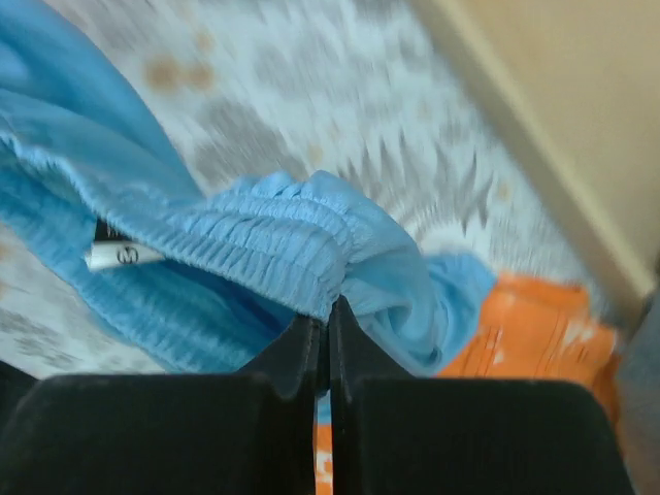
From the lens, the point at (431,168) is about 40.0 cm away.
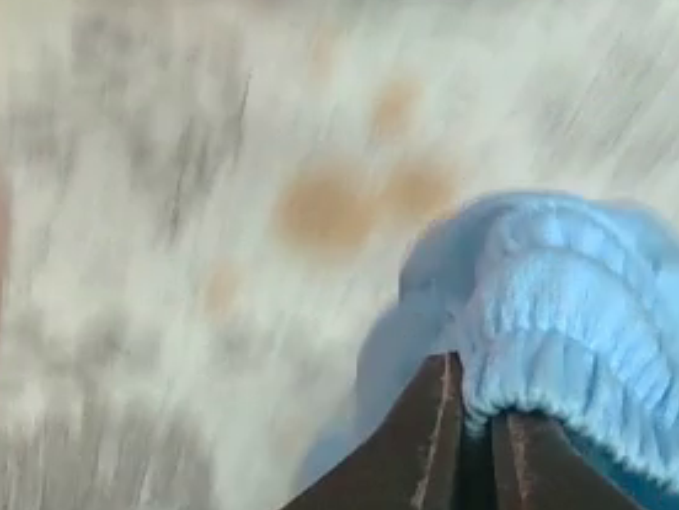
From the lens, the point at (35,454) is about 40.6 cm away.
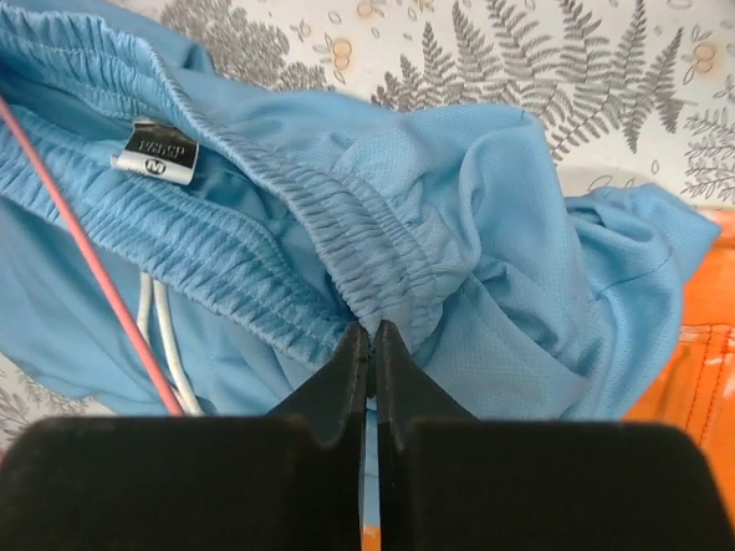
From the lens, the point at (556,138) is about 24.5 cm away.
